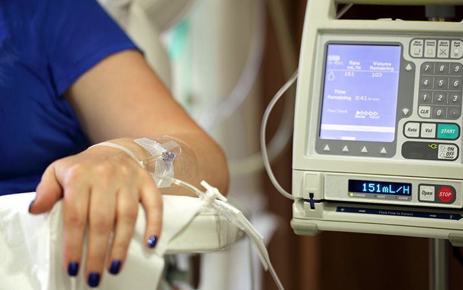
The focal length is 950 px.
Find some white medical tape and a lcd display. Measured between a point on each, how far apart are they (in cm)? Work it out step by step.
White medical tape: pixel (160, 160), depth: about 88.2 cm
Lcd display: pixel (360, 92), depth: about 89.9 cm
Gap across the image: about 19.8 cm
Depth gap = 89.9 - 88.2 = 1.7 cm
Straight-line distance = sqrt(gap across the image^2 + depth gap^2) = sqrt(19.8^2 + 1.7^2) = 19.9 cm
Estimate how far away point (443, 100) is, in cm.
88.3
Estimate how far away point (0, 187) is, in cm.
106.9
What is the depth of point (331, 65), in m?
0.908
